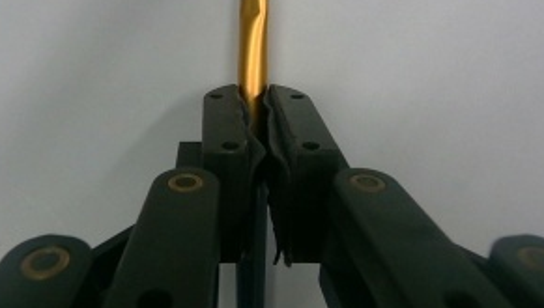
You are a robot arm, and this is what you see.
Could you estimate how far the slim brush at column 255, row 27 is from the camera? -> The slim brush at column 255, row 27 sits about 0.103 m away.
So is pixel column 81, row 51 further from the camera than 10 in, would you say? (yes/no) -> No
